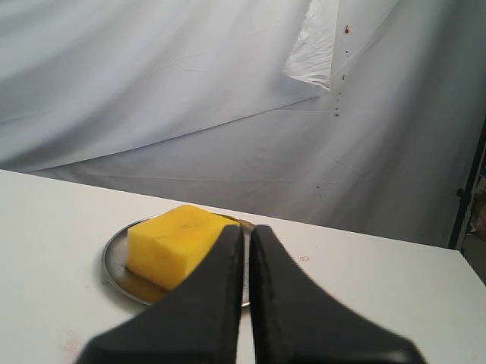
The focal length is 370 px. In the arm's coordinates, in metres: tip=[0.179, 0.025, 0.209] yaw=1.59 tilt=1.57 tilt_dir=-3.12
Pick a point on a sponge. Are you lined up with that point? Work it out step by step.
Sponge: pixel (170, 243)
Where the gripper would land if it went straight down: below the image
Gap right in the image ~ -0.065 m
Gap up in the image ~ 0.302 m
Image right, in the arm's axes = (cos(yaw), sin(yaw)) = (cos(1.59), sin(1.59)) = (-0.019, 1.000)
Image up, in the arm's axes = (-sin(yaw), cos(yaw)) = (-1.000, -0.019)
Move = gap right * image right + gap up * image up = -0.065 * (-0.019, 1.000) + 0.302 * (-1.000, -0.019) = (-0.301, -0.071) m
New position = tip + move = (0.179, 0.025) + (-0.301, -0.071) = (-0.122, -0.046) m
Length of the move = sqrt((-0.301)**2 + (-0.071)**2) = 0.309 m
Lined up (within 0.02 m)? 0.309 >= 0.02, so no
